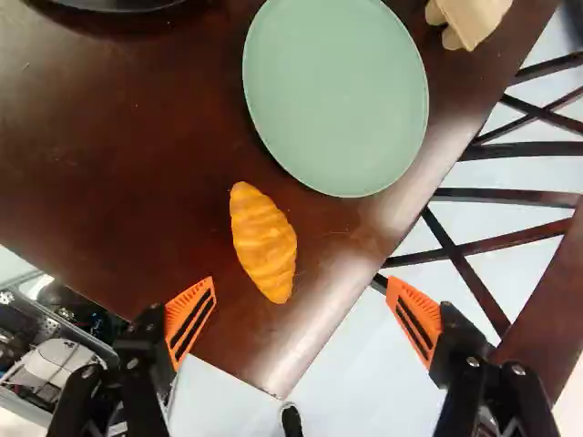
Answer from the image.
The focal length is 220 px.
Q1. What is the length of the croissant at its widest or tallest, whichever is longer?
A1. 5.0in

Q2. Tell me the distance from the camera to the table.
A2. 8.3in

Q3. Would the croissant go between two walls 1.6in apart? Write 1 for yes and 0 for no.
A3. 0

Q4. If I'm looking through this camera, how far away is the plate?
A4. 10.8in

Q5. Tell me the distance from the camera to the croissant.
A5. 8.7in

